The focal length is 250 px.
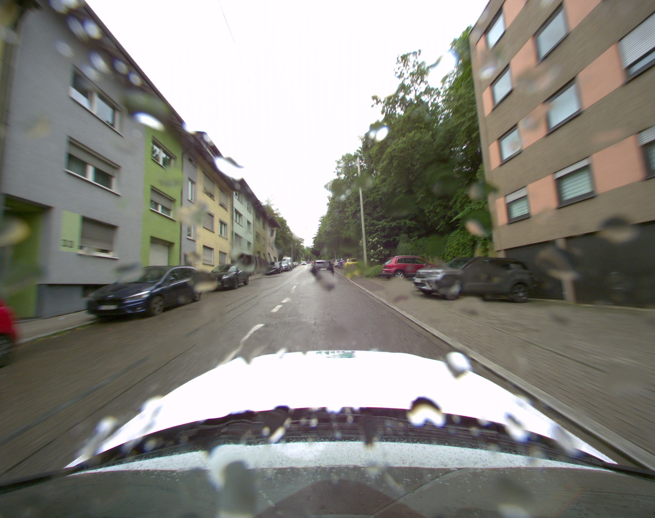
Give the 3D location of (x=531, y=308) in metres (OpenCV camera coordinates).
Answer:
(6.12, 1.54, 7.55)

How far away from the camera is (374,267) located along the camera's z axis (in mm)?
20119

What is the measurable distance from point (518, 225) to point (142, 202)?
17.2m

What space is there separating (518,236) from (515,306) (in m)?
3.97

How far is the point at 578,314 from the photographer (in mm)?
6470

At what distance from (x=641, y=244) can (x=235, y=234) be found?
2710cm

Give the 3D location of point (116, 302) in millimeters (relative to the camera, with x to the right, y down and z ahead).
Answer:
(-6330, 1309, 7201)

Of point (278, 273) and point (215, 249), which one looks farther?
point (278, 273)

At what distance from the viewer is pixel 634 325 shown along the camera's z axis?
5.12 meters

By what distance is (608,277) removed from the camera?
7206mm

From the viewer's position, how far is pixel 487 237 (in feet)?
48.7

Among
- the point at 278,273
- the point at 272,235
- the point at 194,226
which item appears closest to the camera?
the point at 194,226

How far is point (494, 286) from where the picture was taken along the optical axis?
28.6 feet

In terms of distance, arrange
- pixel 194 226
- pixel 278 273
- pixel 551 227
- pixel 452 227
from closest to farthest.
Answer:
pixel 551 227
pixel 194 226
pixel 452 227
pixel 278 273

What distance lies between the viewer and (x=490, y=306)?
25.1 ft

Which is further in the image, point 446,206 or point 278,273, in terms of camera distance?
point 278,273

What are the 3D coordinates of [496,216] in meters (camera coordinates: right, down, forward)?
(7.69, -1.88, 11.45)

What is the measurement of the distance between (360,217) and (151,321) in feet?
58.0

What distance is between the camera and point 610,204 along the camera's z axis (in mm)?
7089

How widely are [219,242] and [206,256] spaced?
8.34 ft

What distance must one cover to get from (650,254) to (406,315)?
6.38m

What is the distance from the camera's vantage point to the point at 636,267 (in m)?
6.58

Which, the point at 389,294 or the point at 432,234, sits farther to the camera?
the point at 432,234
